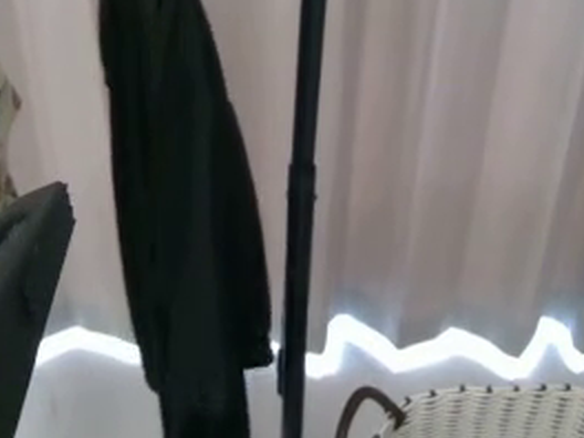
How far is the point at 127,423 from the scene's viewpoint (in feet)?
4.344

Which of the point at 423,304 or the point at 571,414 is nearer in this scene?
the point at 571,414

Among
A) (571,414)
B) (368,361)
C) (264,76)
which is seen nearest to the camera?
(571,414)

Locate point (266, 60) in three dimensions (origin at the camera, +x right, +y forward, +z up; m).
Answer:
(-0.039, 1.109, 0.248)

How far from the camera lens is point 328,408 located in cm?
135.2

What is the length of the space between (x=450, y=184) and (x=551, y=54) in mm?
269

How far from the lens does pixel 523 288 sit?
1.372 m

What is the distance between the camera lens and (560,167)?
122.9cm

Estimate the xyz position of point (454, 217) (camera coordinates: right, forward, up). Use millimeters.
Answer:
(291, 1276, 4)

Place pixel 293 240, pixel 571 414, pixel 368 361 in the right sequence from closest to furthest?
pixel 293 240
pixel 571 414
pixel 368 361

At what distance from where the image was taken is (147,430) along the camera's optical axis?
1.315 metres

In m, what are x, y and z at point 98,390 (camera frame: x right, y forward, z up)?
(-0.374, 1.374, -0.330)

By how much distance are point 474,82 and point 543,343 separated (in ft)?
2.010

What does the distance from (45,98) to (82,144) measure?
9.9 cm

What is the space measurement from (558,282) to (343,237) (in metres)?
0.433

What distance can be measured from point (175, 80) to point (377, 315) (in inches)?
37.16

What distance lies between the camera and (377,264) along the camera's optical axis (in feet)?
4.381

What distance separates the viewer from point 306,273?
718 mm

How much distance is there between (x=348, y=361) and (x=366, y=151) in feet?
1.460

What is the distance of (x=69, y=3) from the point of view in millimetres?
1081

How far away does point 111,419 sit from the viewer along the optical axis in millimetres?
1325

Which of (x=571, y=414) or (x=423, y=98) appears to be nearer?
(x=571, y=414)

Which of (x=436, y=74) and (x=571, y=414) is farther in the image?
(x=436, y=74)
